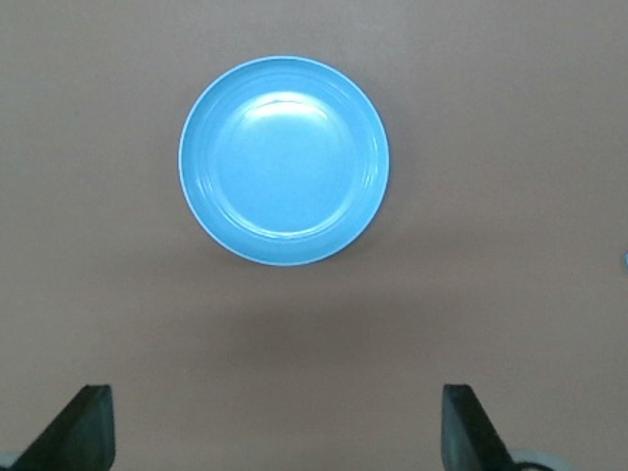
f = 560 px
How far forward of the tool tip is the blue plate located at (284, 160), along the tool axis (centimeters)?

38.6

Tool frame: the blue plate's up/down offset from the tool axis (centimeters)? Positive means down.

-5.4

